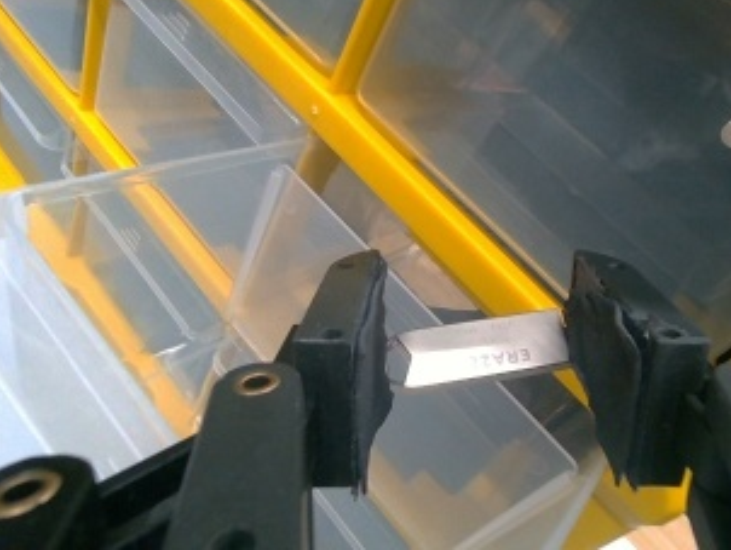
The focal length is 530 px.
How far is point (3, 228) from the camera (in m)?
0.092
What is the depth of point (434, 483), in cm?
16.7
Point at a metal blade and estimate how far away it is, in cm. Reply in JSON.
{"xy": [514, 345], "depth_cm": 9.1}
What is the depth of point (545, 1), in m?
0.112
